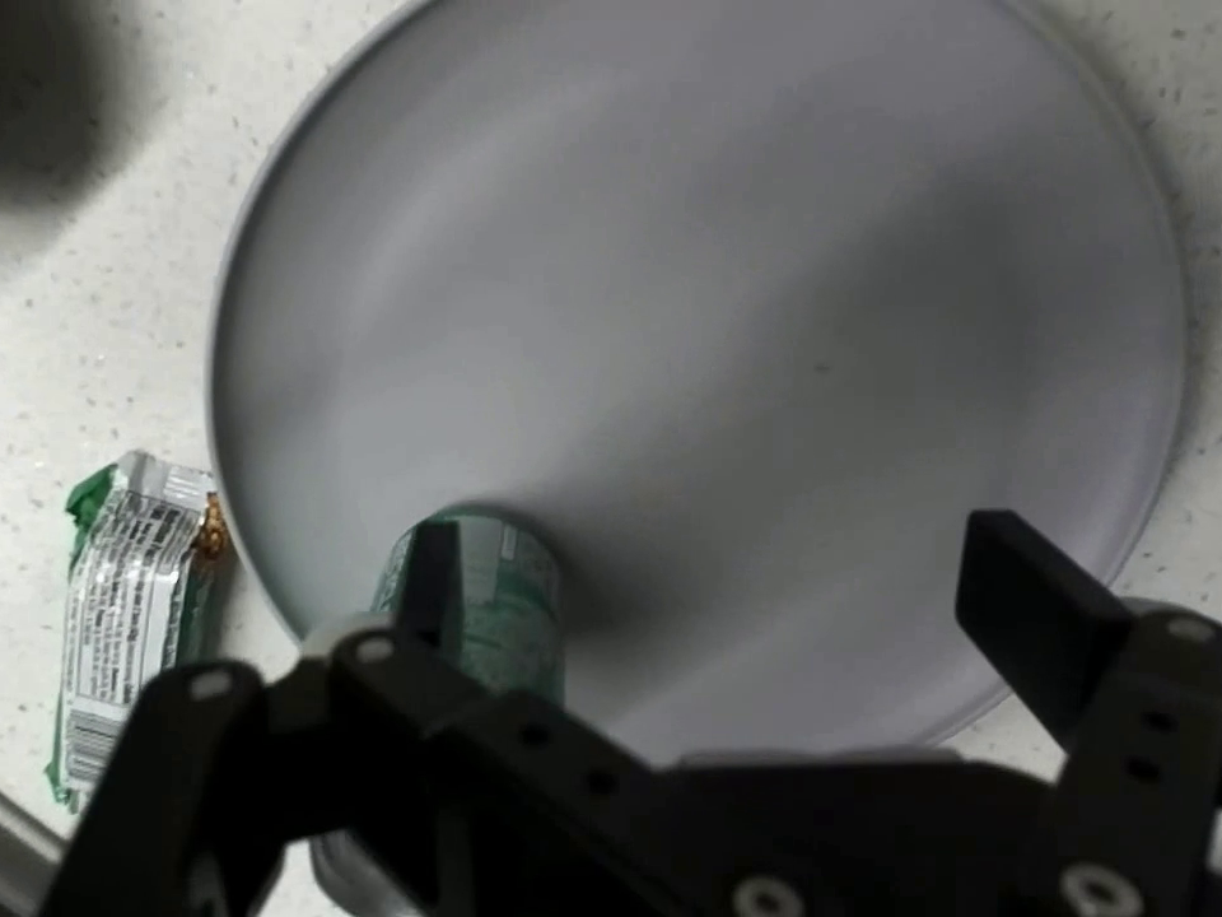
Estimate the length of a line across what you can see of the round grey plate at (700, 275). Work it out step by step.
Actual size ≈ 26.5 cm
Edge pixels: (210, 378), (1181, 378)
Apparent size = 1181 − 210 = 971 px
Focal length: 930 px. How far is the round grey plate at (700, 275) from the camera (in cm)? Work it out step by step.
Distance = focal length × actual size / apparent size = 930 × 26.5 / 971 = 25.4 cm
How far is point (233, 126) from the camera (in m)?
0.24
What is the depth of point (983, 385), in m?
0.26
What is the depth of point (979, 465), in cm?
27.3
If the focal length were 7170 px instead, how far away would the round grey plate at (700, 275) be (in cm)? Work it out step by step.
Distance = focal length × actual size / apparent size = 7170 × 26.5 / 971 = 195.7 cm
